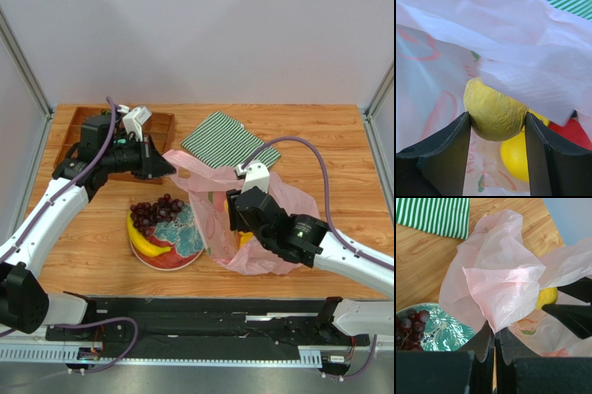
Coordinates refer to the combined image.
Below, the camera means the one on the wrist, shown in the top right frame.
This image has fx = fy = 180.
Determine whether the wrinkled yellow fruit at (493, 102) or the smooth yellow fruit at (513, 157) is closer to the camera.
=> wrinkled yellow fruit
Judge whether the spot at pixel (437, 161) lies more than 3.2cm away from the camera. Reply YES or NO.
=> YES
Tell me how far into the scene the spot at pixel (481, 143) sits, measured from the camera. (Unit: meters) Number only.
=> 0.33
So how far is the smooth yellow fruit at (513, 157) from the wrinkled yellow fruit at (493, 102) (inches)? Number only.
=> 6
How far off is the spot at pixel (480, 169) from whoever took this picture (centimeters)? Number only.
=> 32
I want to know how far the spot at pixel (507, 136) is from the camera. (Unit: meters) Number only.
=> 0.14
